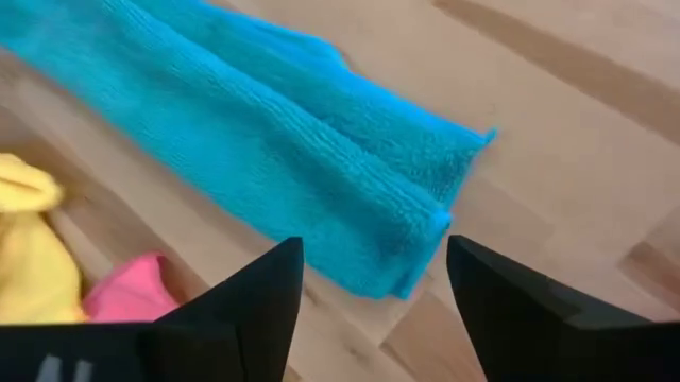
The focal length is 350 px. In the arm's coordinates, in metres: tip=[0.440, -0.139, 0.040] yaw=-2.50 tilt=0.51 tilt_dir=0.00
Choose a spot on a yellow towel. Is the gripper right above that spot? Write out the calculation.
Yellow towel: pixel (38, 271)
Going straight down, the gripper lands at: (407, 230)
Gap right in the picture ≈ -0.253 m
Gap up in the picture ≈ -0.044 m
Picture right, in the arm's axes = (cos(yaw), sin(yaw)) = (cos(-2.50), sin(-2.50)) = (-0.801, -0.598)
Picture up, in the arm's axes = (-sin(yaw), cos(yaw)) = (0.598, -0.801)
Move = gap right * picture right + gap up * picture up = -0.253 * (-0.801, -0.598) + (-0.044) * (0.598, -0.801) = (0.176, 0.187) m
Goal = tip + move = (0.440, -0.139) + (0.176, 0.187) = (0.616, 0.048) m
Length of the move = sqrt(0.176^2 + 0.187^2) = 0.257 m
Lined up (within 0.02 m)? 0.257 >= 0.02, so no
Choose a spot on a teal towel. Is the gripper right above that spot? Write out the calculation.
Teal towel: pixel (317, 155)
Going straight down, the gripper lands at: (407, 230)
Gap right in the picture ≈ -0.040 m
Gap up in the picture ≈ 0.032 m
Picture right, in the arm's axes = (cos(yaw), sin(yaw)) = (cos(-2.50), sin(-2.50)) = (-0.801, -0.598)
Picture up, in the arm's axes = (-sin(yaw), cos(yaw)) = (0.598, -0.801)
Move = gap right * picture right + gap up * picture up = -0.040 * (-0.801, -0.598) + 0.032 * (0.598, -0.801) = (0.051, -0.002) m
Goal = tip + move = (0.440, -0.139) + (0.051, -0.002) = (0.491, -0.141) m
Length of the move = sqrt(0.051^2 + (-0.002)^2) = 0.051 m
Lined up (within 0.02 m)? 0.051 >= 0.02, so no
